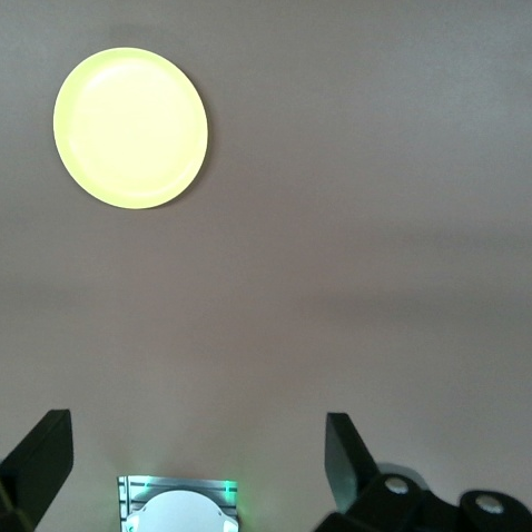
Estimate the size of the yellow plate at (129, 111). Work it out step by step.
Actual size ≈ 18.6 cm
Opposite edges: (72, 70), (187, 185)
Size in the image = √((187 - 72)² + (185 - 70)²) = 163 px
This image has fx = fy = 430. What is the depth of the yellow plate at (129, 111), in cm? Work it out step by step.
Depth = focal length × actual size / size in the image = 430 × 18.6 / 163 = 49.1 cm
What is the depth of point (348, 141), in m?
0.53
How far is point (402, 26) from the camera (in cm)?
48.9
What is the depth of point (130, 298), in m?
0.60
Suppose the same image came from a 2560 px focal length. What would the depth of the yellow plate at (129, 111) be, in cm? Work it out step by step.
Depth = focal length × actual size / size in the image = 2560 × 18.6 / 163 = 292.1 cm
